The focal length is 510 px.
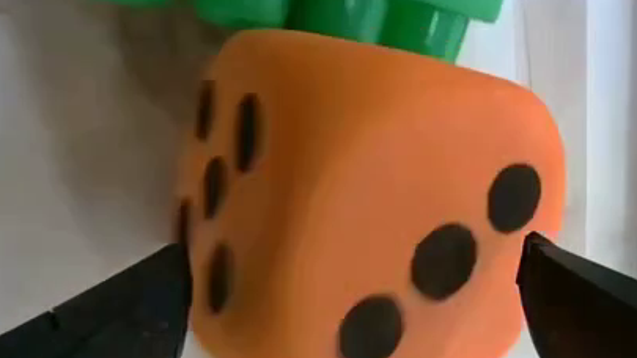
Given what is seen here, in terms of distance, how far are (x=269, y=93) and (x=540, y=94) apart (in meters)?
0.166

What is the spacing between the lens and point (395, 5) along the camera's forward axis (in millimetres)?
151

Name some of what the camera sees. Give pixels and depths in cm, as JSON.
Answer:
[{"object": "orange die", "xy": [357, 225], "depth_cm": 10.2}]

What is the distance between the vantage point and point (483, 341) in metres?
0.129

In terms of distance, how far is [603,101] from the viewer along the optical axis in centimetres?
25.2

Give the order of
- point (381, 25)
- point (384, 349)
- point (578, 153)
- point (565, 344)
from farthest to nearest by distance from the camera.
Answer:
point (578, 153), point (381, 25), point (384, 349), point (565, 344)

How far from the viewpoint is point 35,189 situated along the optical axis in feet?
0.477

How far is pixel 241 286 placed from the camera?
106 millimetres

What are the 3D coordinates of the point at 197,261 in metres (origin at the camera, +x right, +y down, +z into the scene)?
(-0.029, 0.020, 0.124)

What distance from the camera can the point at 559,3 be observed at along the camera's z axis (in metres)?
0.222

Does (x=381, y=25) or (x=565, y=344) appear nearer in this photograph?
(x=565, y=344)

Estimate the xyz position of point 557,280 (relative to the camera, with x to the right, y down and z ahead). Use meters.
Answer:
(0.043, 0.018, 0.091)

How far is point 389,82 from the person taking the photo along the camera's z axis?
10.2 centimetres

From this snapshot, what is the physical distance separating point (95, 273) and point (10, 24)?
0.076 m

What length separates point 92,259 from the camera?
0.517 ft

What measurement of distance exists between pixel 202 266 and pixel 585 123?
0.688 ft

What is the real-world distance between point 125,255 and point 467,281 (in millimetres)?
105

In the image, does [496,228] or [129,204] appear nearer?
[496,228]
